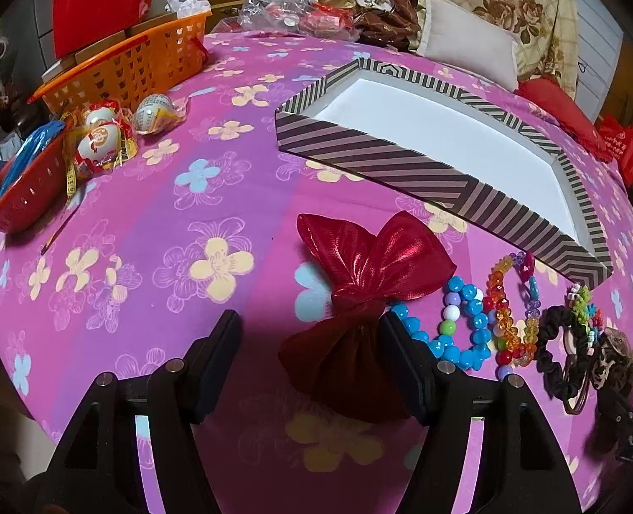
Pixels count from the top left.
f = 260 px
| sensor-to-pink flowered bedspread at pixel [153, 215] distance (inches) | 6 |
| the point at [115, 149] z distance from camera (inches) | 7 |
| direct distance the pink flowered bedspread at pixel [153, 215]–the orange basket at pixel [137, 65] (inches) | 10 |
| nearer of the shiny red bow at pixel [371, 269] and the point at [342, 79] | shiny red bow at pixel [371, 269] |
| distance to the orange basket at pixel [137, 65] minus distance to the point at [304, 347] (inches) | 4 |
| range the empty striped box tray at pixel [354, 148] to the point at [343, 413] (inches) | 6 |
| which farther the empty striped box tray at pixel [354, 148] vs the point at [366, 406] | empty striped box tray at pixel [354, 148] |
| dist the shiny red bow at pixel [371, 269] to the point at [375, 373] (inches) | 2 |
